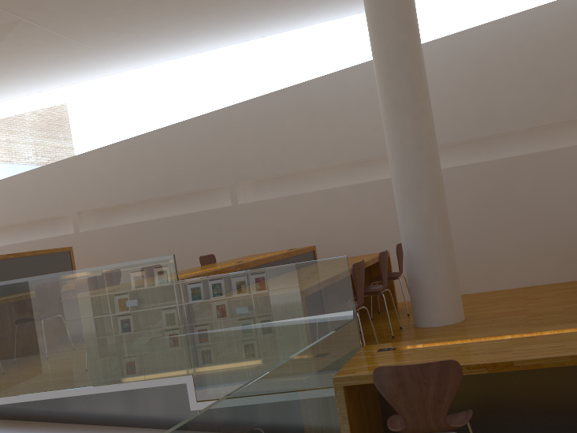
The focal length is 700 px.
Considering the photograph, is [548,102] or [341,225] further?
[341,225]

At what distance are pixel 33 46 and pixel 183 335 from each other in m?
4.51

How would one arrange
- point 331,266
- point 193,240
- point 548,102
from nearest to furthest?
point 331,266
point 548,102
point 193,240

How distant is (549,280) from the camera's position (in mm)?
7244

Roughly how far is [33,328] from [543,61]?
218 inches

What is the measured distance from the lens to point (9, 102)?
9.35 metres

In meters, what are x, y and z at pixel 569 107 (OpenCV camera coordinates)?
(2.89, -1.12, 7.15)

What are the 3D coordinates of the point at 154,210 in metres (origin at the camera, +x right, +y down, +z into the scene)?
(-1.69, -0.07, 8.88)

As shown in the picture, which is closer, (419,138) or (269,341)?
(269,341)

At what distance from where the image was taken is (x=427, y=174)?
227 inches

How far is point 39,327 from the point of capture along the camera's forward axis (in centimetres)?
463

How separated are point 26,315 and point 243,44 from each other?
470 centimetres

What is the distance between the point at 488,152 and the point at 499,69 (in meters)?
0.89

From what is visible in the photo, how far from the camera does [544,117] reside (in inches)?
284

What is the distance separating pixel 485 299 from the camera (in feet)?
22.6

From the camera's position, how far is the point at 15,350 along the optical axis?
15.3 feet

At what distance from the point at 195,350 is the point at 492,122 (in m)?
4.46

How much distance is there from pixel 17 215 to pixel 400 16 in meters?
5.89

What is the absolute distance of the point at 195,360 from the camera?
438 cm

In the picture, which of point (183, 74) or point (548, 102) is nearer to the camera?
point (548, 102)

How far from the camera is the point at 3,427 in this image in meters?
4.81

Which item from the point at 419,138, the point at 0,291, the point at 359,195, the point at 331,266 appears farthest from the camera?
the point at 359,195

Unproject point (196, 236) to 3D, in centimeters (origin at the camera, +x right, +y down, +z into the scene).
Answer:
(-111, 24, 847)
